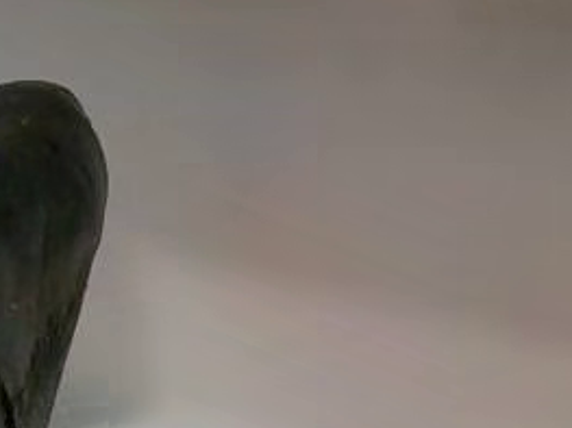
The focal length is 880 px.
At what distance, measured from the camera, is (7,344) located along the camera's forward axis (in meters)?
0.068

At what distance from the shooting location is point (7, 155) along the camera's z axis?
7.8cm

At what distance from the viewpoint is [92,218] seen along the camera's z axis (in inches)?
3.59

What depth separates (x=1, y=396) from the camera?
0.223 ft
